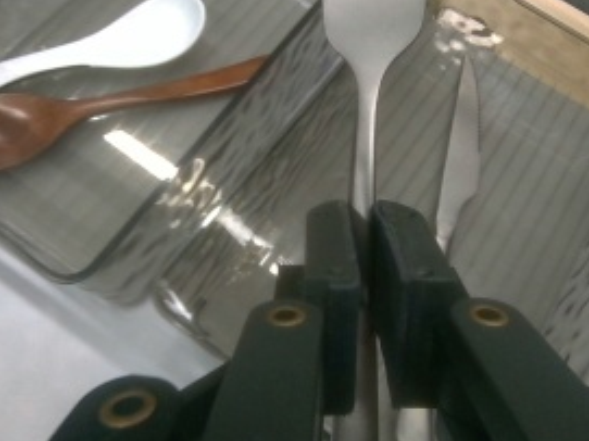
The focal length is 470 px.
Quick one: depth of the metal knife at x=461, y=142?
268 millimetres
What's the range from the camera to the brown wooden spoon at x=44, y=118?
241 millimetres
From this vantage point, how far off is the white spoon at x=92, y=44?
255 millimetres
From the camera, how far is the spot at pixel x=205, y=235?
173 millimetres
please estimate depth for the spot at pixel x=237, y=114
191 millimetres
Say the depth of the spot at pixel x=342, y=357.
75 millimetres
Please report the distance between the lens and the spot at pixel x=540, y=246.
254 millimetres
